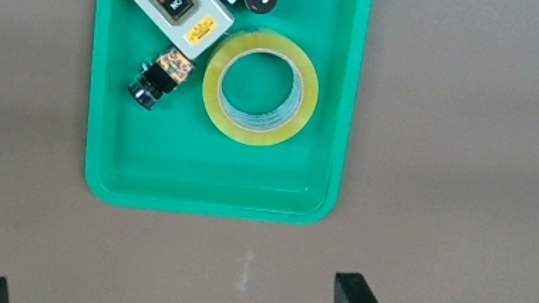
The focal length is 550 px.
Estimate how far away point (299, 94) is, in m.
0.536
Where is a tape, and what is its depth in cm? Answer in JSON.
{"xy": [266, 128], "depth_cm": 54.0}
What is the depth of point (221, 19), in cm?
51.2
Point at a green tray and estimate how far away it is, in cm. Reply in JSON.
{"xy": [165, 160], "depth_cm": 59.5}
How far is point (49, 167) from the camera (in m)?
0.597
